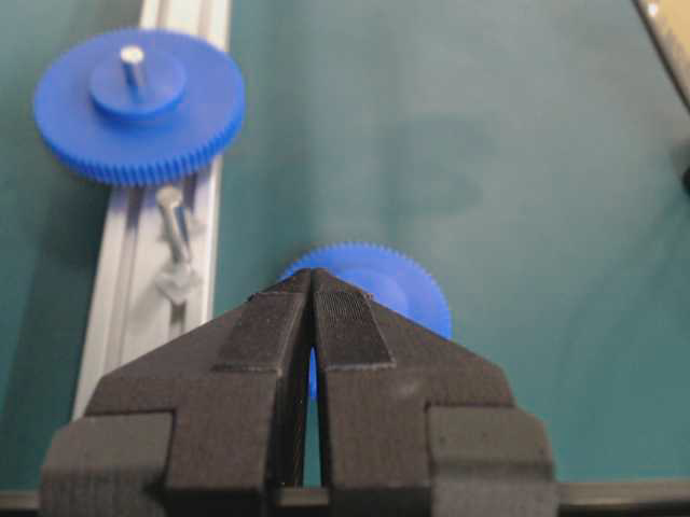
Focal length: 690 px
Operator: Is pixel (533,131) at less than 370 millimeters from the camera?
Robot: No.
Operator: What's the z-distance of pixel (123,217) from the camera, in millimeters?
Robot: 403
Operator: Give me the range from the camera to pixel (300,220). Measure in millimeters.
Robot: 437
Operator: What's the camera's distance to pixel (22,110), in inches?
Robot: 18.8
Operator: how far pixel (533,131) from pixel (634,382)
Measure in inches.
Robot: 7.7
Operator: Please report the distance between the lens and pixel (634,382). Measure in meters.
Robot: 0.386
